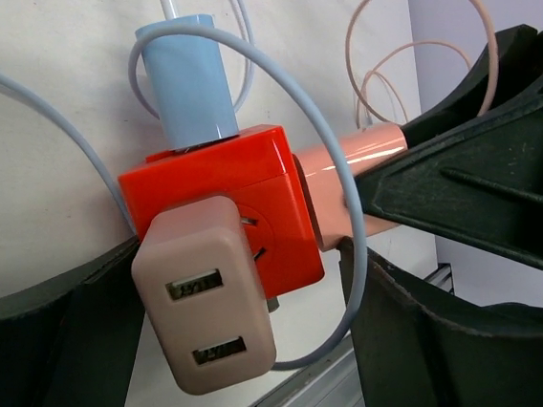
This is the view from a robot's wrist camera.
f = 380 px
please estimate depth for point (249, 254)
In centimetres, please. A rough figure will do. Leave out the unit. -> 11
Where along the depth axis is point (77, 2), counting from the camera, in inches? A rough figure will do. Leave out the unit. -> 6
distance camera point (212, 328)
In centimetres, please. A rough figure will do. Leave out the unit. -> 10
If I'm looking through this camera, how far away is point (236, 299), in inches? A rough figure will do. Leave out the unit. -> 4
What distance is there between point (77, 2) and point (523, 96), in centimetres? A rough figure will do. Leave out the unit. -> 18
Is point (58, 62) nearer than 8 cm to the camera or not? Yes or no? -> no
